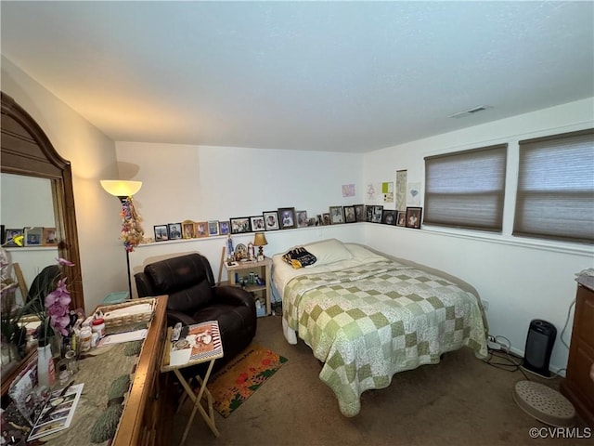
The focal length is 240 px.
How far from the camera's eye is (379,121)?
2316mm

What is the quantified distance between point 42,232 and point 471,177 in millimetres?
3668

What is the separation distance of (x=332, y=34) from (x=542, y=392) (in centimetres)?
290

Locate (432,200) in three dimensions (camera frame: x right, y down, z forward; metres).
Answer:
(1.74, -0.29, 3.10)

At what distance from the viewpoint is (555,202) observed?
2066 mm

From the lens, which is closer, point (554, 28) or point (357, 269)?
point (554, 28)

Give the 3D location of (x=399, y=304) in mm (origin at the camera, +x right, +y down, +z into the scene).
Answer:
(888, 703, 2080)

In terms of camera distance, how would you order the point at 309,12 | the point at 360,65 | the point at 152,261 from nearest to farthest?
the point at 309,12
the point at 360,65
the point at 152,261

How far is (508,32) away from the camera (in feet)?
3.46

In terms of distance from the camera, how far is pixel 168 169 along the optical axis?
3.07m

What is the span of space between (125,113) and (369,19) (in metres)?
1.92

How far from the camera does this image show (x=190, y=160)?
317cm

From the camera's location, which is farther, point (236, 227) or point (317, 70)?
point (236, 227)

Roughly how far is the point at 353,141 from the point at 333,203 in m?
1.18

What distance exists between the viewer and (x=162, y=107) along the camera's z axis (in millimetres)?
1815

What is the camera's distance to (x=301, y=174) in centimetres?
381

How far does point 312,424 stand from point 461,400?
4.01 feet

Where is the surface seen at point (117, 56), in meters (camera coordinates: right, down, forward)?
(-0.86, -0.80, 1.15)

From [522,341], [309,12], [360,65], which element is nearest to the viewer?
[309,12]

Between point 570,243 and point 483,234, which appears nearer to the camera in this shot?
point 570,243

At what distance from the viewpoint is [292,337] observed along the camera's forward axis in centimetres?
258

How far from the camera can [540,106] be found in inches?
79.3

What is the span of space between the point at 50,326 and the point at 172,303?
136 cm
